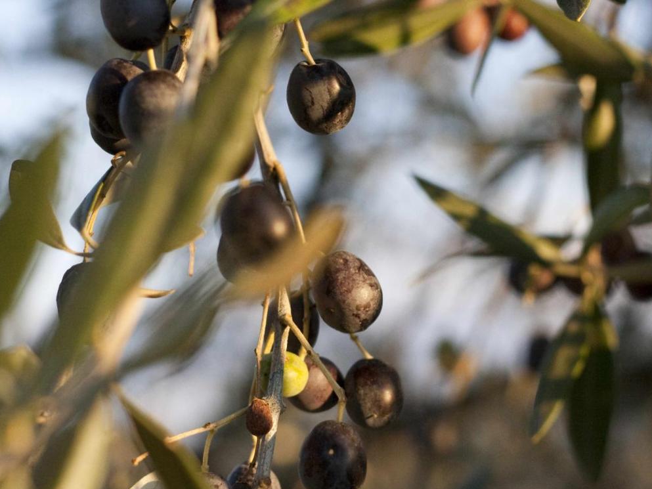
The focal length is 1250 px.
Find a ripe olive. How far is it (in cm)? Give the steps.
Position in the image: (255, 223)
Opposite edges: (254, 182), (256, 262)
Span in pixels = sqrt((256 - 254)**2 + (262 - 182)**2) = 80 px
Physical span ~ 1.4 cm
Distance from the camera = focal length * physical span / span in pixels = 1250 * 1.4 / 80 = 21.9 cm
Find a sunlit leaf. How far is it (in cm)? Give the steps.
Position in the image: (490, 228)
Opposite edges: (415, 179), (551, 261)
Span in pixels = sqrt((551 - 415)**2 + (261 - 179)**2) = 159 px
Physical span ~ 4.6 cm
Distance from the camera = focal length * physical span / span in pixels = 1250 * 4.6 / 159 = 36.2 cm
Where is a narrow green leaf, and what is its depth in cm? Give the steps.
Position in the image: (593, 398)
Opposite edges: (586, 474), (602, 311)
Span in pixels = sqrt((602 - 586)**2 + (474 - 311)**2) = 164 px
Physical span ~ 5.0 cm
Distance from the camera = focal length * physical span / span in pixels = 1250 * 5.0 / 164 = 38.1 cm
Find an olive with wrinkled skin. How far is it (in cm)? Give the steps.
Position in the image: (346, 292)
Opposite edges: (330, 253), (362, 330)
Span in pixels = sqrt((362 - 330)**2 + (330 - 253)**2) = 83 px
Physical span ~ 1.8 cm
Distance from the camera = focal length * physical span / span in pixels = 1250 * 1.8 / 83 = 27.1 cm
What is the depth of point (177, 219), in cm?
16.4
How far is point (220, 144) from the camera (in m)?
0.17
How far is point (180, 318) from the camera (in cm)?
17.1
